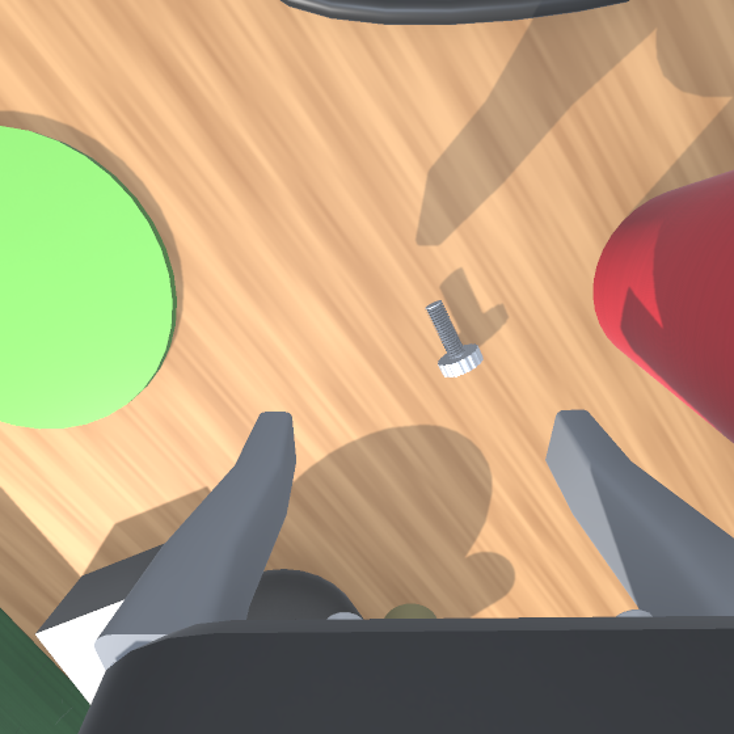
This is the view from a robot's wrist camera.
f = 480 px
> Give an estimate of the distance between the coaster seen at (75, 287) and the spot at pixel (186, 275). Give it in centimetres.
~3.5 cm
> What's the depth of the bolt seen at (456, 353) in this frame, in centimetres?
~15.6 cm
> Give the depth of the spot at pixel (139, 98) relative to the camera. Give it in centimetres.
~14.3 cm
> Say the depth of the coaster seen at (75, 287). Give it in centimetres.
~15.5 cm
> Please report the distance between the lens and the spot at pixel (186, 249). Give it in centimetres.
~15.6 cm
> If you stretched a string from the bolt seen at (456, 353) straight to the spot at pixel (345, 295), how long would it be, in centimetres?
~4.1 cm
